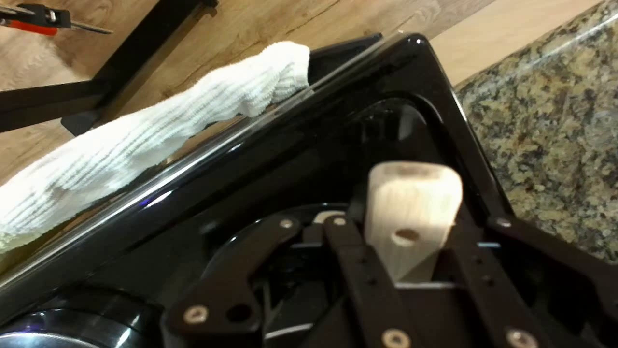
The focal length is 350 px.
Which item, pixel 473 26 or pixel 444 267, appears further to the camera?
pixel 473 26

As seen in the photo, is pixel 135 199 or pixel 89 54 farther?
pixel 89 54

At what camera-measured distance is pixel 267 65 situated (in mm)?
298

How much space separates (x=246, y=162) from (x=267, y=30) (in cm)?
100.4

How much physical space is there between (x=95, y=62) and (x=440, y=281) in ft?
4.546

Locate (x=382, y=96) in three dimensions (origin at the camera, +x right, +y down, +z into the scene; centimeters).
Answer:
(4.7, -5.2, 23.5)

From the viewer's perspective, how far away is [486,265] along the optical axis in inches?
3.73

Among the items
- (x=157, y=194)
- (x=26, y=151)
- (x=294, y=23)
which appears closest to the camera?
(x=157, y=194)

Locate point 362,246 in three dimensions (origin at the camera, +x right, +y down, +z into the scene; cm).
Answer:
(1.5, 2.2, 10.6)

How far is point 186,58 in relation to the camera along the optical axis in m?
1.187

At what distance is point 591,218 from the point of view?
319mm

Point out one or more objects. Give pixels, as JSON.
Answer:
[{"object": "wooden spoon", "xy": [413, 197]}]

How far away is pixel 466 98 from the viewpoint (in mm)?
296

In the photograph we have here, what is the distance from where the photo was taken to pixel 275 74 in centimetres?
29.5

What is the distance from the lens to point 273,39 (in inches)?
45.54

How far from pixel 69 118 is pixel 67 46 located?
23.8 cm

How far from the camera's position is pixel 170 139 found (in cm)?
33.5

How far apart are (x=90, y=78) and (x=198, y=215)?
119.2 cm
